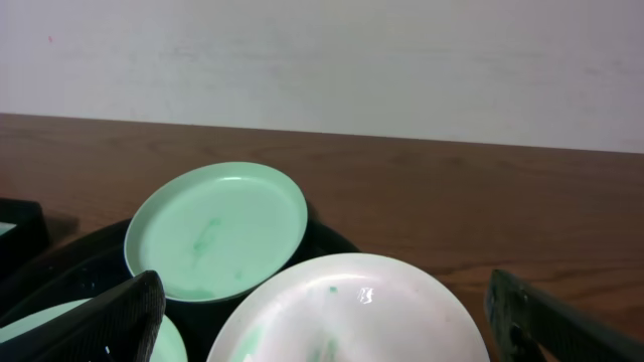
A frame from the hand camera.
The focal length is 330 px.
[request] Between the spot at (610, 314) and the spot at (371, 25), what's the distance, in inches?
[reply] 18 inches
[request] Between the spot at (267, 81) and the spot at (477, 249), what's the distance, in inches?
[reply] 17 inches
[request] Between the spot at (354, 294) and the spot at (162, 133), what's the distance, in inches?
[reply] 21 inches
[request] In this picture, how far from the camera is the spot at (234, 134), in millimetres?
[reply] 618 millimetres
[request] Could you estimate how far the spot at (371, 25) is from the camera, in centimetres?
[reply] 51 centimetres
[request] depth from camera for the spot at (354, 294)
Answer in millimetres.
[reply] 273 millimetres
